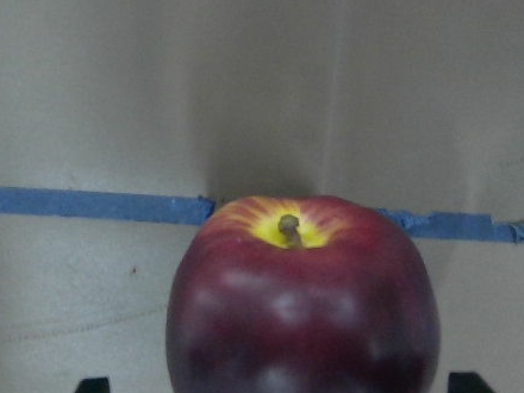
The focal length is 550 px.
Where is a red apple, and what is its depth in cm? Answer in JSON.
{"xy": [301, 324], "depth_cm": 13.0}
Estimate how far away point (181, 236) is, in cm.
19.5
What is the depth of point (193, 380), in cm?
14.1
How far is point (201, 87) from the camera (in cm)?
18.0
